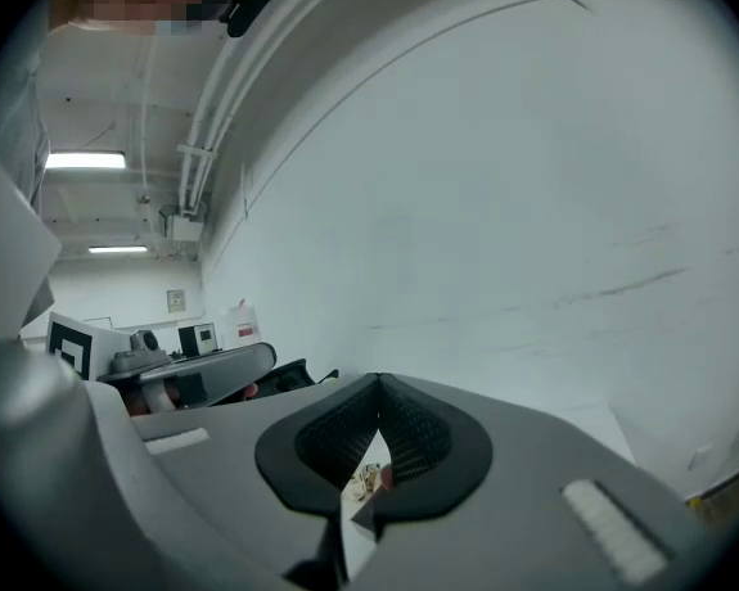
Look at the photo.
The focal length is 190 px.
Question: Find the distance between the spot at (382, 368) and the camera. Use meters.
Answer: Roughly 0.718 meters.

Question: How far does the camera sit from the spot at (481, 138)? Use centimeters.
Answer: Roughly 39.4 centimeters.

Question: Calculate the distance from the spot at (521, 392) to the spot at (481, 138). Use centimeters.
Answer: Roughly 72.4 centimeters.

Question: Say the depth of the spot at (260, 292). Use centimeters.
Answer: Roughly 139.3 centimeters.

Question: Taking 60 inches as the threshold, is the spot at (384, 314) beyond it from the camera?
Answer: No.

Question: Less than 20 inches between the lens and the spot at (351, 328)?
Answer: No.

